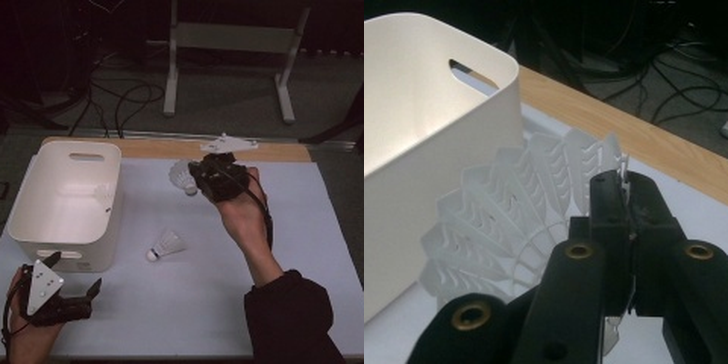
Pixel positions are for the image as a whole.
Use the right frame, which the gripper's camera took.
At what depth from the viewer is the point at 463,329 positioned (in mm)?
57

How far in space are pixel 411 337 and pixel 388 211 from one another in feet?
0.391

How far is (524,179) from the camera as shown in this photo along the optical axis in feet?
0.551

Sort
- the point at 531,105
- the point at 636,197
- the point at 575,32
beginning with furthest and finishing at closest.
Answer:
the point at 575,32 > the point at 531,105 > the point at 636,197

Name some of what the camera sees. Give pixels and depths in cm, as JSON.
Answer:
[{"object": "white shuttlecock", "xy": [509, 220], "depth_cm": 16.7}]

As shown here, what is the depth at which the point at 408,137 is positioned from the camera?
431mm

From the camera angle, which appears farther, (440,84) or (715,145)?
(715,145)

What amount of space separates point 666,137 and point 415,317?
0.377m

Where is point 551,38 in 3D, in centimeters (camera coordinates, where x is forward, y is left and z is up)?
(148.5, -2.8, 64.5)

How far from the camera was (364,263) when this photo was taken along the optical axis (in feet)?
0.822

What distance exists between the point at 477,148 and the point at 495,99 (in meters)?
0.042

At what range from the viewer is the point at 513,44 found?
1555 mm

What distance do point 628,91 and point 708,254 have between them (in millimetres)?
1603

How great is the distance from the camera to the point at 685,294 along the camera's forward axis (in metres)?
0.060

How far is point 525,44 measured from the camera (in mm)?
1535

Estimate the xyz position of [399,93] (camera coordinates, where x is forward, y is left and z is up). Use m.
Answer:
(0.400, 0.166, 0.102)

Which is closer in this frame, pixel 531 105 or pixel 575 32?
pixel 531 105

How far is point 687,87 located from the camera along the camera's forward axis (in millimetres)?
1559
